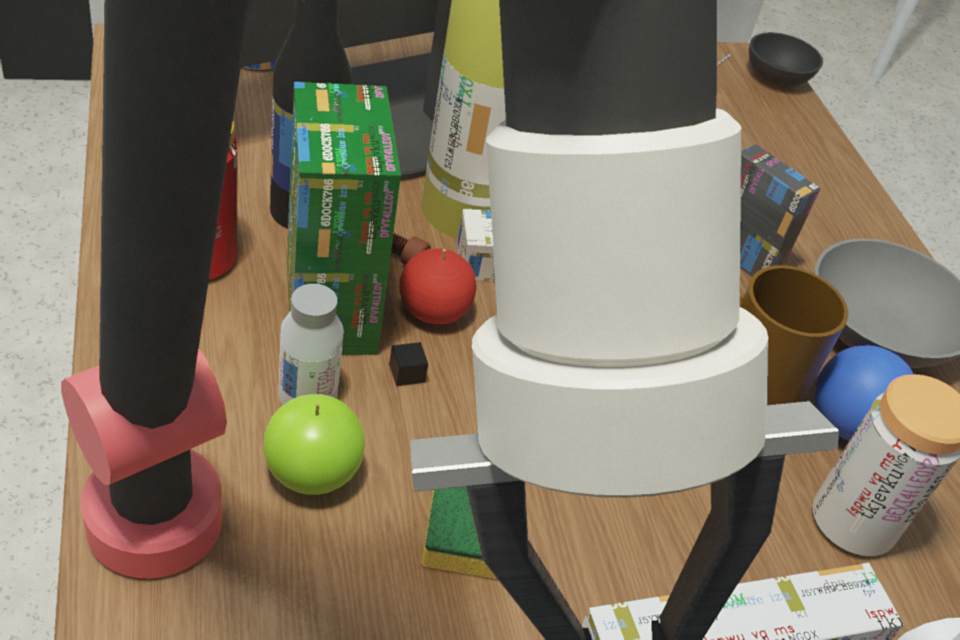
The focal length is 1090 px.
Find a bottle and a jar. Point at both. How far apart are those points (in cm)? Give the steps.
Bottle: at (310, 345), depth: about 73.1 cm
Jar: at (890, 465), depth: about 69.9 cm
Difference in the image plane: about 38.3 cm
Depth difference = 73.1 - 69.9 = 3.2 cm
Distance = sqrt(difference in the image plane^2 + depth difference^2) = sqrt(38.3^2 + 3.2^2) = 38.4 cm
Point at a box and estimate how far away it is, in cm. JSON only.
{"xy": [770, 209], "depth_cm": 92.0}
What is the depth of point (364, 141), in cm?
72.8
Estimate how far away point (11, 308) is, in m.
1.633
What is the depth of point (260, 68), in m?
1.066
